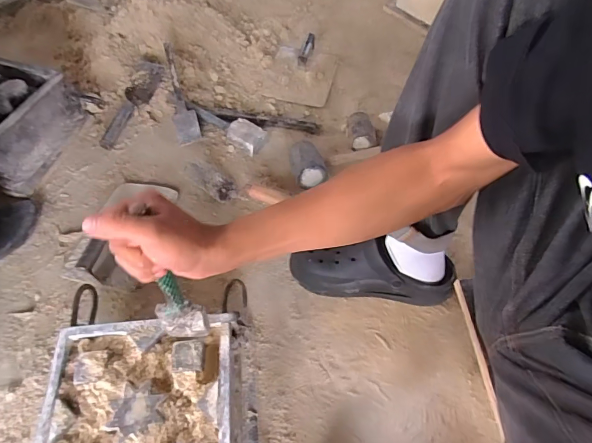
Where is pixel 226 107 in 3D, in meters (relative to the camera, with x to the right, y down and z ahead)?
(-0.172, -0.282, 0.959)

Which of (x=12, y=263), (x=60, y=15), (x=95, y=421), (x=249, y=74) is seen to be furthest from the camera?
(x=60, y=15)

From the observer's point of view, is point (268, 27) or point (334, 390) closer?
point (334, 390)

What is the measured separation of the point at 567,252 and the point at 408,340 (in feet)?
1.016

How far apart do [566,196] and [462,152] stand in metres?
0.123

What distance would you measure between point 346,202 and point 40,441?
450 mm

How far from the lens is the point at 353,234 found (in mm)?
400

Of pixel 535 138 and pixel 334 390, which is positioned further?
pixel 334 390

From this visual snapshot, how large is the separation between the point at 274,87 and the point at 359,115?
252 mm

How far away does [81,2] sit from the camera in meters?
1.051

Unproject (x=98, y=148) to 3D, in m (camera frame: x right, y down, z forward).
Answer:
(-0.444, -0.164, 0.875)

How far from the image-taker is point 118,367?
50.3 cm

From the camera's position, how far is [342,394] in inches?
23.43

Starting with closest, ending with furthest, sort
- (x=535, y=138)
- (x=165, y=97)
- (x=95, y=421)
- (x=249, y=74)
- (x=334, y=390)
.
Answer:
(x=535, y=138)
(x=95, y=421)
(x=334, y=390)
(x=165, y=97)
(x=249, y=74)

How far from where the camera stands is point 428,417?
57.1 centimetres

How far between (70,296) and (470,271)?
0.716 m

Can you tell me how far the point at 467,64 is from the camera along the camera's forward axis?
14.65 inches

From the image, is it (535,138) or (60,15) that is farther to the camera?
(60,15)

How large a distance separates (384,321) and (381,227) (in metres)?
0.301

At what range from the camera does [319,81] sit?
1.016 metres

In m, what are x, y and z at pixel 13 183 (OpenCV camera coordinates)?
(-0.575, -0.078, 0.791)

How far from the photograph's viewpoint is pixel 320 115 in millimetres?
970

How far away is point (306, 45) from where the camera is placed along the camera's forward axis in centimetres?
102.5
